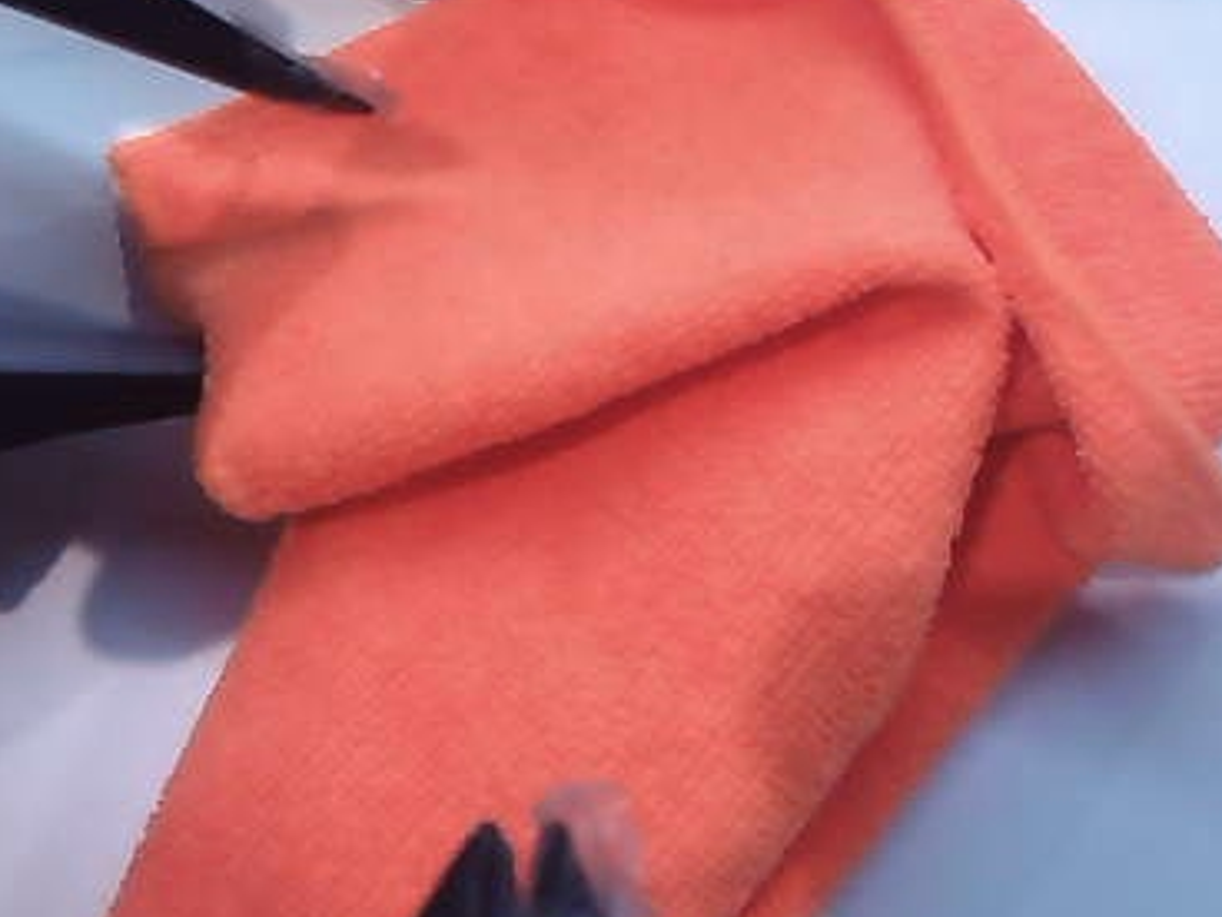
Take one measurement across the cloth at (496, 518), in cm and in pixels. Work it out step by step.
True size ≈ 18.2 cm
Edge pixels: (138, 852), (1035, 17)
Apparent size = sqrt((1035 - 138)^2 + (852 - 17)^2) = 1225 px
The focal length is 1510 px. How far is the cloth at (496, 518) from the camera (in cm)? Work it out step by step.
Depth = focal length * true size / apparent size = 1510 * 18.2 / 1225 = 22.4 cm
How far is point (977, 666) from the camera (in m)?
0.236
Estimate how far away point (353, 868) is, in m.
0.209
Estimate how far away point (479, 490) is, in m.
0.227
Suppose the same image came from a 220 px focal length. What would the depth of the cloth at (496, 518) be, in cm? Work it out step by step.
Depth = focal length * true size / apparent size = 220 * 18.2 / 1225 = 3.3 cm
